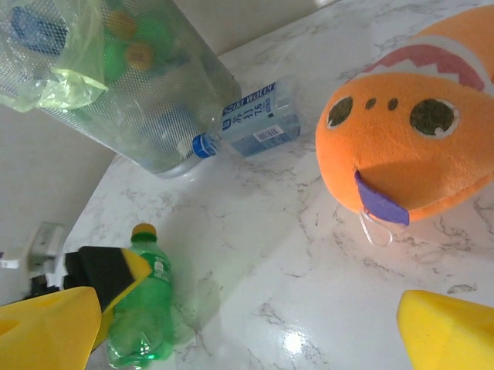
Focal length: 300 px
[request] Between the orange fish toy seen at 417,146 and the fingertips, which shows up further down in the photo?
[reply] The fingertips are further down in the photo.
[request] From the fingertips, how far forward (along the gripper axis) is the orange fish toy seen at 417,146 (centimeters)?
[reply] The orange fish toy seen at 417,146 is 8.6 centimeters ahead.
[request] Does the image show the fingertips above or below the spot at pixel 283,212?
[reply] The fingertips appear below the spot at pixel 283,212 in the image.
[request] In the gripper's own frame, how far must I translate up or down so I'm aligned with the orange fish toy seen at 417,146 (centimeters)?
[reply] The up/down offset of the orange fish toy seen at 417,146 from the tool axis, in the tool frame, is 2.5 centimeters up.
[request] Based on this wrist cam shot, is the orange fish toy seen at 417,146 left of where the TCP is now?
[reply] no
